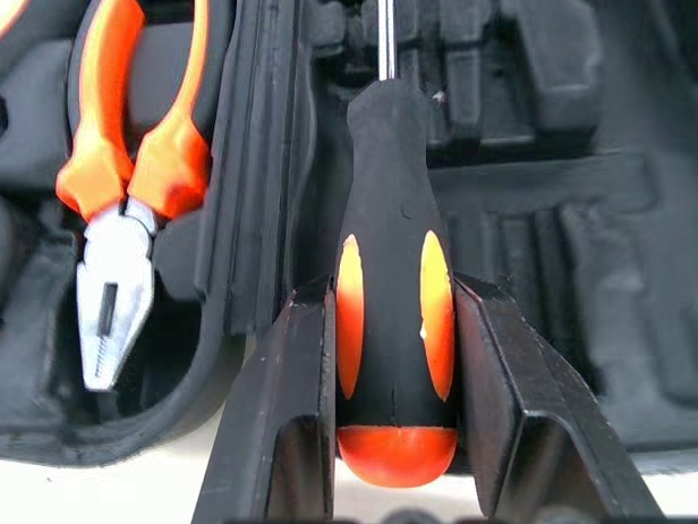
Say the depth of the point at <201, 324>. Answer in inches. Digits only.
4.2

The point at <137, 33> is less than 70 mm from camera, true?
No.

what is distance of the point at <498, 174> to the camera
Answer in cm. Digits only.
13.0

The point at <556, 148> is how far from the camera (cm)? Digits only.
12.6

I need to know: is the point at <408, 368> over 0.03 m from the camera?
Yes.

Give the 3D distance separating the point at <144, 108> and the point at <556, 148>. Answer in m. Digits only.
0.126

